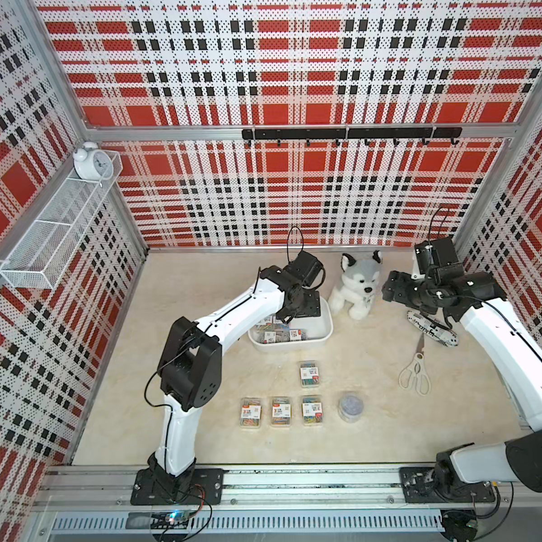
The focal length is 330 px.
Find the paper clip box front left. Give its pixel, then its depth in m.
(281, 406), 0.846 m
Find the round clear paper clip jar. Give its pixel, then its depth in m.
(350, 407), 0.842 m
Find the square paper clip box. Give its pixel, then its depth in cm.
(312, 407), 84.4 cm
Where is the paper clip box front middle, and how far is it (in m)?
(252, 407), 0.847 m
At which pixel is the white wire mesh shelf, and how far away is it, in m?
(39, 259), 0.696 m
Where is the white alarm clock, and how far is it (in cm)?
(91, 162), 81.0 cm
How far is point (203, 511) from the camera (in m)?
0.720
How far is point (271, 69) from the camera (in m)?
0.812
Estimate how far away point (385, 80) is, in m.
0.834
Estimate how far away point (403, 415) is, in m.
0.858
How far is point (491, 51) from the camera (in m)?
0.786
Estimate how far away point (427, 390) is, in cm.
88.8
